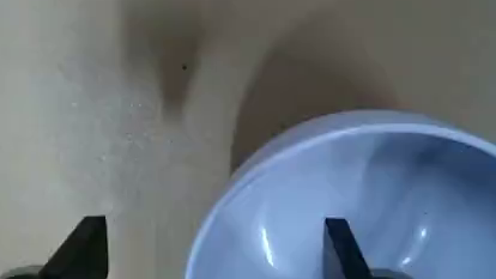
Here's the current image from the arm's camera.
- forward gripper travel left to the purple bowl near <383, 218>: 5.3 cm
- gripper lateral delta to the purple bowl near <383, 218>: right by 7.2 cm
